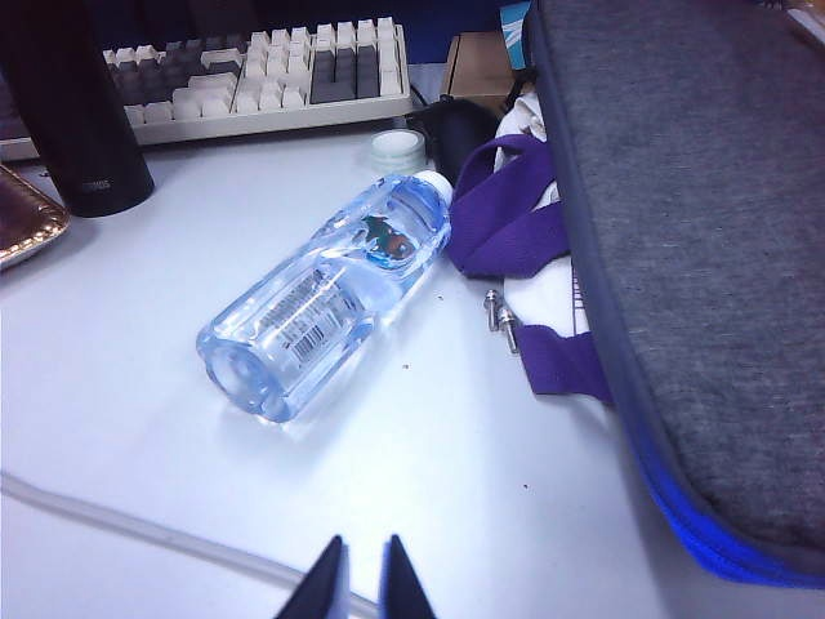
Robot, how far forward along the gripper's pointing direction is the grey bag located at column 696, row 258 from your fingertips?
14.9cm ahead.

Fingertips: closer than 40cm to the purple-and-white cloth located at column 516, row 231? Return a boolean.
True

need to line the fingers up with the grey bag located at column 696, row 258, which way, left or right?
The grey bag located at column 696, row 258? right.

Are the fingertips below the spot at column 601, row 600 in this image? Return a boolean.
False.

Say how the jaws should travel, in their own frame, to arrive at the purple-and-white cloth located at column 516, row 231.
Shift 5.5cm right, 4.5cm down and 22.1cm forward.

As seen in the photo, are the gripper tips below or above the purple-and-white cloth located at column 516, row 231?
The gripper tips appear below the purple-and-white cloth located at column 516, row 231 in the photo.

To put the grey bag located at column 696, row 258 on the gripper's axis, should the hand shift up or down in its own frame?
The gripper should go down.

